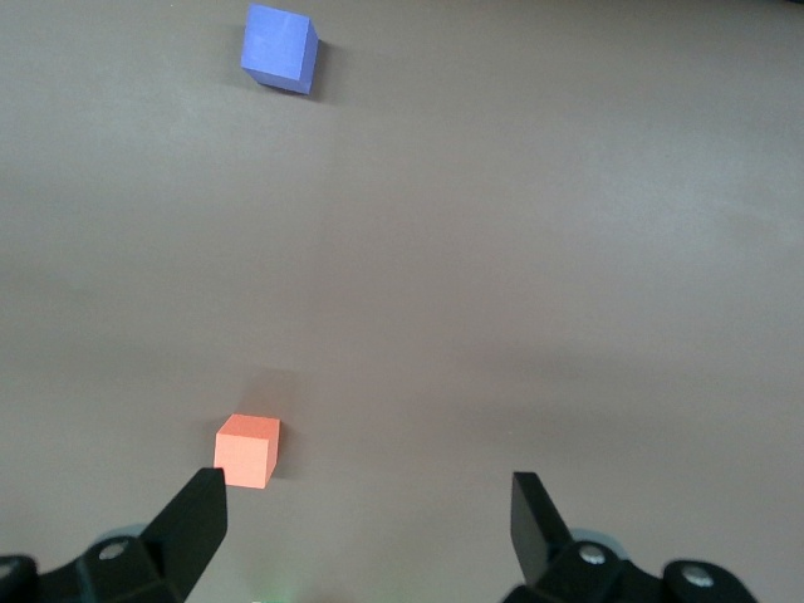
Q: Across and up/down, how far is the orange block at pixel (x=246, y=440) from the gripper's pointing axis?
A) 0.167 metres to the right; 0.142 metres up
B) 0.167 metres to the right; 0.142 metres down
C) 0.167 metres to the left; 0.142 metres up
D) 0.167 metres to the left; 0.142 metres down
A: D
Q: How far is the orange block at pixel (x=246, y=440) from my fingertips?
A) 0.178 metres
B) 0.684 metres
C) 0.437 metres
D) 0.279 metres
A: C
